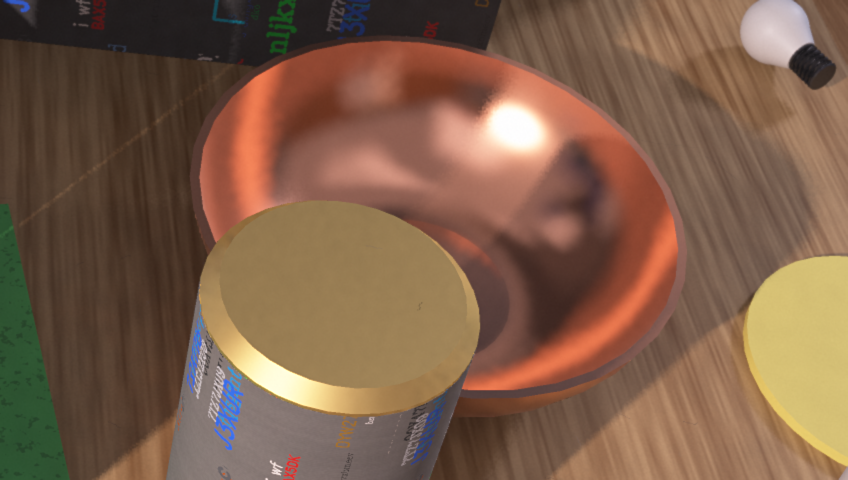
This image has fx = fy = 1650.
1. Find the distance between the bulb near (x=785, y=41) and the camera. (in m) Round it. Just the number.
0.67
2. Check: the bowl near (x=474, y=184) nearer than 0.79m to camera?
Yep
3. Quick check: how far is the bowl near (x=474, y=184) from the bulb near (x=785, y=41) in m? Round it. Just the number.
0.17
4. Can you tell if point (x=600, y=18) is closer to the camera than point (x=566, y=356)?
Nope
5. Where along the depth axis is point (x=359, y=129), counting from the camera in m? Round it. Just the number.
0.58
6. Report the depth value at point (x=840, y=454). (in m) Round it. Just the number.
0.54
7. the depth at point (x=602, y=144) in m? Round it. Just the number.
0.57
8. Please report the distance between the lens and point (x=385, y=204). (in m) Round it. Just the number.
0.57
